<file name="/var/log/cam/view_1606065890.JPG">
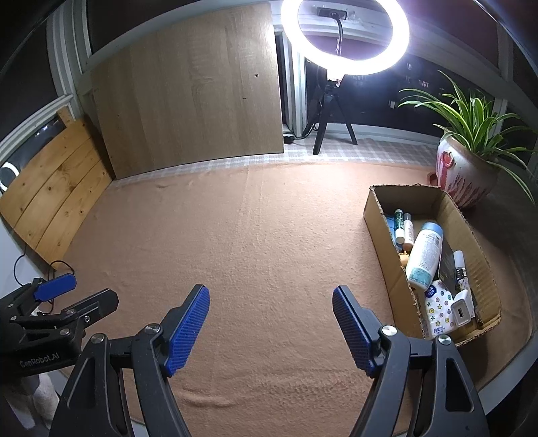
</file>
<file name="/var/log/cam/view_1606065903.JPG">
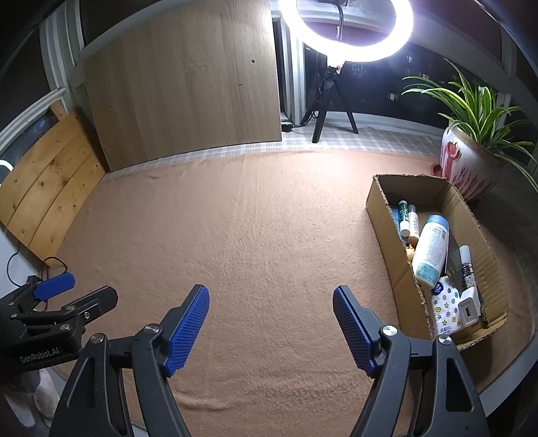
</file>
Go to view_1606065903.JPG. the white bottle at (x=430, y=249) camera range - 21 centimeters.
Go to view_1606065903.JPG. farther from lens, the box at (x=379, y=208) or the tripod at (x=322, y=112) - The tripod.
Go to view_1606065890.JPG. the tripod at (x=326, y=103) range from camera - 42 centimeters.
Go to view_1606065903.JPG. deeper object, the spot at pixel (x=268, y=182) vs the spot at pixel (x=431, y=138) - The spot at pixel (x=431, y=138).
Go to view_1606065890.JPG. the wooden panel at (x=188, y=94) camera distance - 40 centimeters.
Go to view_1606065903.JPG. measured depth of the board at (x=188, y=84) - 37 centimeters.
